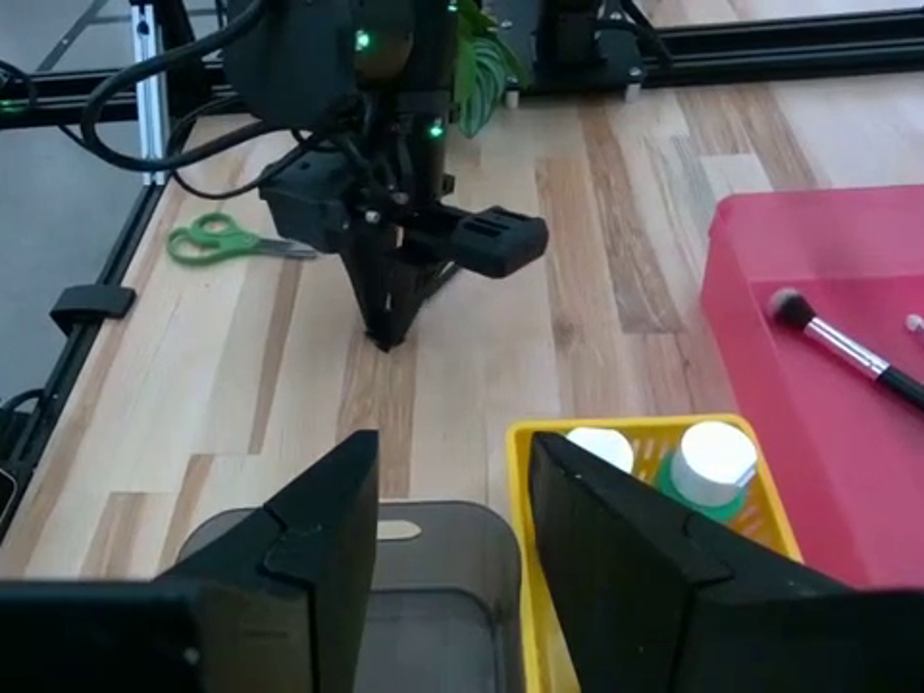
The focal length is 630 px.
Input: Robot, is the yellow basket near (x=655, y=434) under 50 cm from your finger tips? True or false?
Output: True.
Input: Along the gripper's pointing direction, how far is the fingertip plane from the brush near (x=792, y=310)?
Output: 26.8 cm.
Input: So is the brush near (x=792, y=310) left of the fingers, or right of them?
Output: Right.
Input: How far must the fingertips go to be at the red tray near (x=890, y=253)?
Output: 42.6 cm.
Input: How much space is there between your fingertips and the handle near (x=911, y=391)?
Output: 35.9 cm.
